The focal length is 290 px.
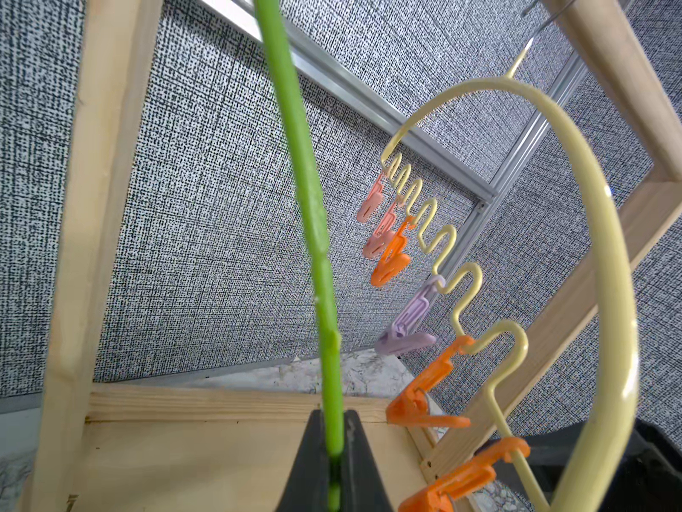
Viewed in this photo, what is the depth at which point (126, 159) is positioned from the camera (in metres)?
0.15

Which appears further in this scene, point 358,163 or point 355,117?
point 358,163

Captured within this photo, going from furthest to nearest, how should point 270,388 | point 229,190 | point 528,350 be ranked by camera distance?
point 270,388 → point 528,350 → point 229,190

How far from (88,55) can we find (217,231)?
0.981 feet

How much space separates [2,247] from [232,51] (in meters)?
0.31

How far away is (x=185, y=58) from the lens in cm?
29.1

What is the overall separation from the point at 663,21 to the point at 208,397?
102.9 centimetres

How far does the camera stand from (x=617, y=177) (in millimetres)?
600

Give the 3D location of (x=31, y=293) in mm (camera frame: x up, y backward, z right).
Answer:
(-41, -318, -364)

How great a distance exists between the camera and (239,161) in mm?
374

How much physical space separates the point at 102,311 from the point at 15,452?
0.26m

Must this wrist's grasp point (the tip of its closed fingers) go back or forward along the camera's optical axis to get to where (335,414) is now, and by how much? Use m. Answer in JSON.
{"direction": "back", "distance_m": 0.019}

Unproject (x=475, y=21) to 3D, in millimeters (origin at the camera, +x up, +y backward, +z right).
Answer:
(345, -465, 209)

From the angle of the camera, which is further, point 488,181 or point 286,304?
point 488,181

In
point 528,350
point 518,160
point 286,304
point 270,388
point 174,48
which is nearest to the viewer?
point 174,48

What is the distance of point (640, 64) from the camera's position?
0.792 ft

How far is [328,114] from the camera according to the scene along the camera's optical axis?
410 millimetres

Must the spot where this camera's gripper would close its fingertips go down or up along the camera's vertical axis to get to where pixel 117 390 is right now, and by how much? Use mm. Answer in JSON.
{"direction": "down", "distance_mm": 103}

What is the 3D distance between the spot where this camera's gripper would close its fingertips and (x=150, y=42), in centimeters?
18.4

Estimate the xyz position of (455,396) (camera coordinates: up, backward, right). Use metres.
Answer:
(-0.342, -0.751, 0.296)

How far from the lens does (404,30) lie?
40.6 cm

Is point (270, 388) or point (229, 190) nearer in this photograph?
point (229, 190)

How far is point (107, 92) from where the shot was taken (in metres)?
0.12

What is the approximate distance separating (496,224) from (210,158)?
680 mm

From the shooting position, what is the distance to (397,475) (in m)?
0.47

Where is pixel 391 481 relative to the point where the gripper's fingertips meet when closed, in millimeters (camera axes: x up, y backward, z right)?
(-290, -367, 84)

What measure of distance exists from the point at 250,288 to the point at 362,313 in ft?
1.07
